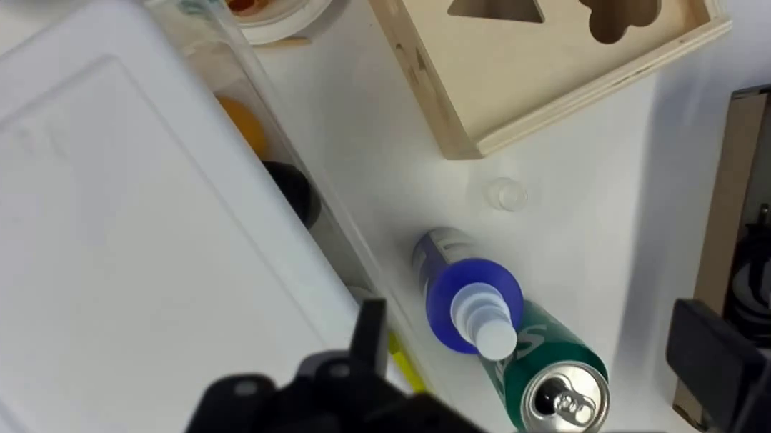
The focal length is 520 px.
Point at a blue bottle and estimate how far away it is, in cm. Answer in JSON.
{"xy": [470, 288], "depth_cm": 25.1}
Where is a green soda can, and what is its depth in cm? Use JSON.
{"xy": [549, 379], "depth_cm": 30.4}
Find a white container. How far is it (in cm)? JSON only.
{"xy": [156, 286], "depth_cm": 26.7}
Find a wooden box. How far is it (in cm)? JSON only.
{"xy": [508, 61], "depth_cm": 25.4}
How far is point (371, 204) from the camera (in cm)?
38.8
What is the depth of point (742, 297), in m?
0.413
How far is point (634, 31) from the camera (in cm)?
25.3
